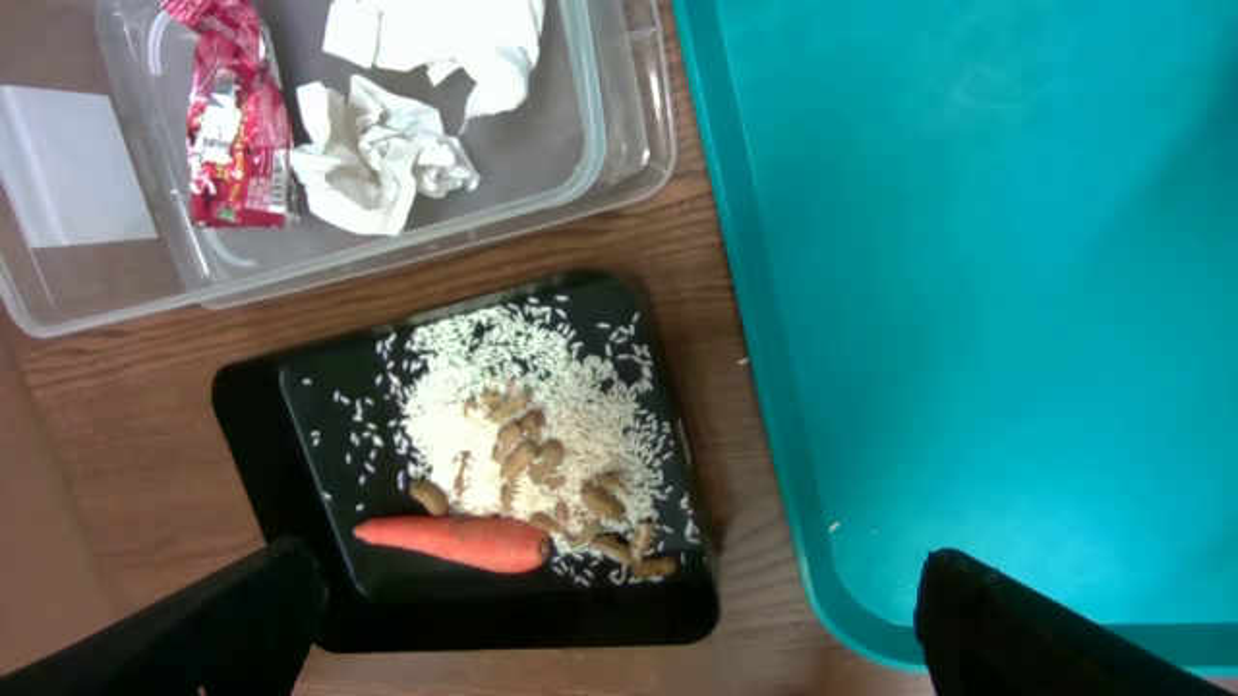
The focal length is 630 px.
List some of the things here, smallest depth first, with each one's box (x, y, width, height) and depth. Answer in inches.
- teal tray: [677, 0, 561, 673], 10.0 in
- crumpled white tissue: [327, 0, 218, 124], 10.2 in
- crumpled white tissue: [290, 75, 190, 161], 11.3 in
- clear plastic container: [0, 0, 675, 336], 11.5 in
- brown nut: [582, 483, 45, 37], 12.8 in
- red candy wrapper: [162, 0, 130, 228], 12.9 in
- brown nut: [501, 441, 39, 38], 12.9 in
- brown nut: [530, 439, 35, 46], 13.0 in
- brown nut: [518, 408, 27, 33], 13.0 in
- brown nut: [631, 522, 25, 44], 13.1 in
- brown nut: [633, 557, 46, 21], 13.1 in
- brown nut: [491, 423, 29, 39], 13.1 in
- brown nut: [590, 536, 43, 30], 13.3 in
- orange carrot: [354, 516, 195, 58], 13.5 in
- brown nut: [410, 479, 39, 37], 14.4 in
- black tray: [213, 273, 507, 379], 15.7 in

